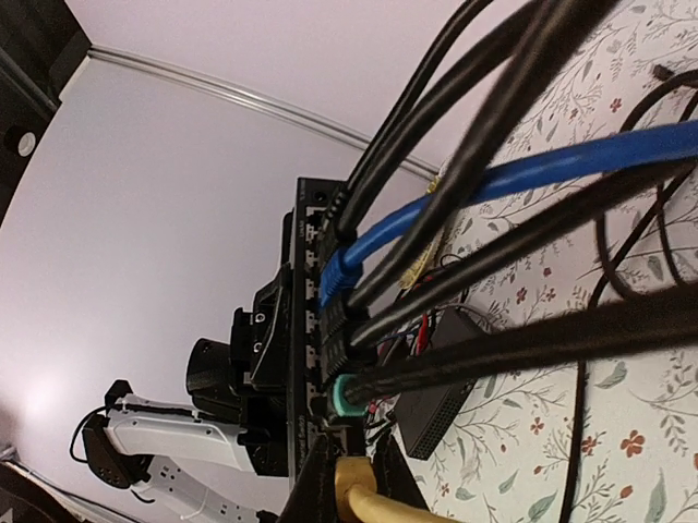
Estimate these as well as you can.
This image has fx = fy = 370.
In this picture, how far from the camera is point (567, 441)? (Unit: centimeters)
20.9 cm.
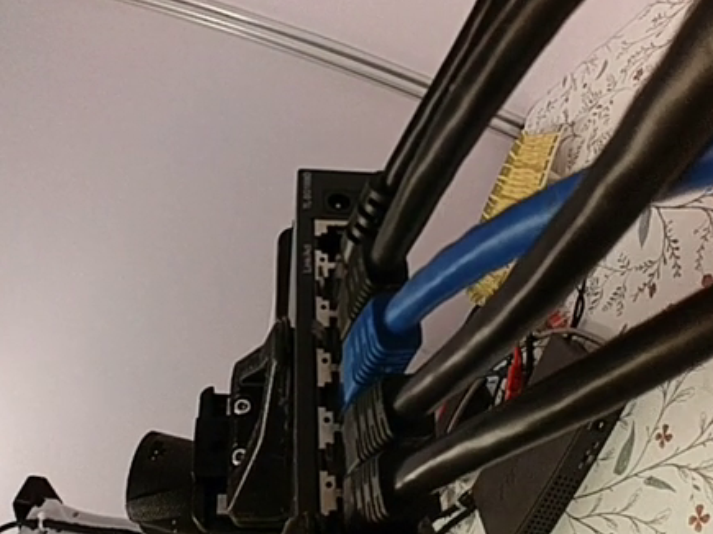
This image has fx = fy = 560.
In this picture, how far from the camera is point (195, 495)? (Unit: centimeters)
21.4 cm.
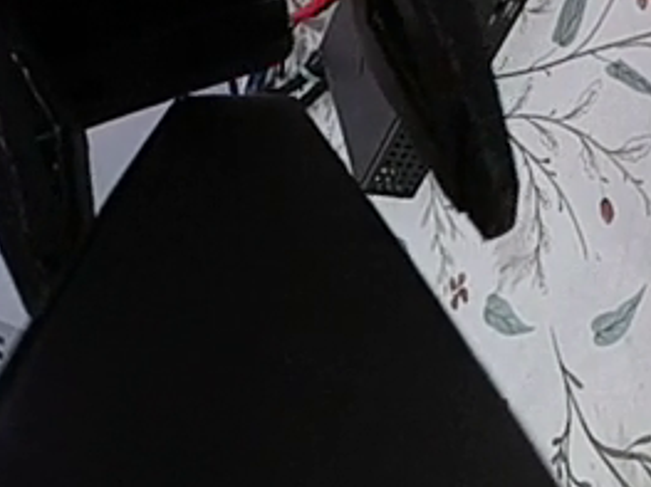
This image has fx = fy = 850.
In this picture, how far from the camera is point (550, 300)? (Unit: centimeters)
27.0 cm.
